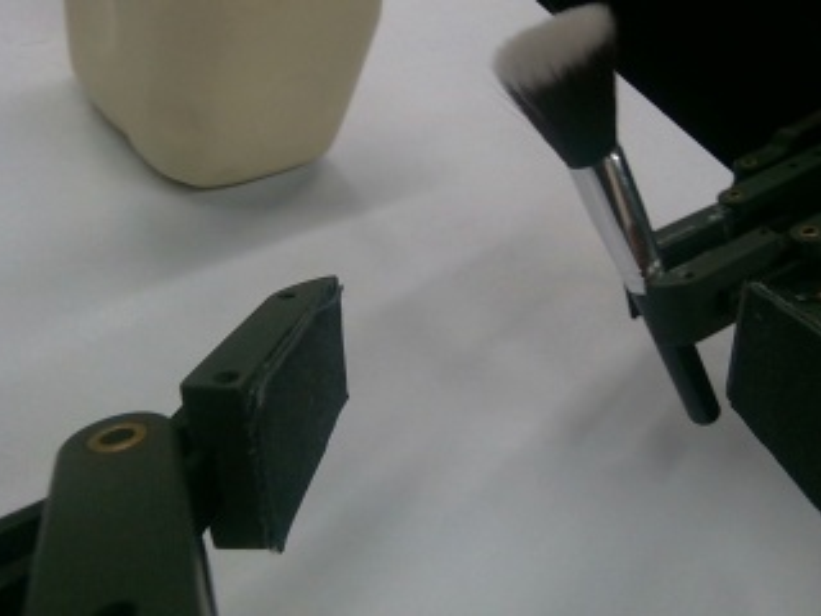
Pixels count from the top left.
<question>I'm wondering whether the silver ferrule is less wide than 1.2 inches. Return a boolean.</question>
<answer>True</answer>
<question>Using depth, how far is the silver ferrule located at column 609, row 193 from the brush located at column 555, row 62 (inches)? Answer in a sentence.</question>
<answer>The real-world distance between the silver ferrule located at column 609, row 193 and the brush located at column 555, row 62 is approximately 1.4 inches.</answer>
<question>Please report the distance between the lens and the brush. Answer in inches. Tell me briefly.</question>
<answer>The camera depth at the brush is 4.9 inches.</answer>
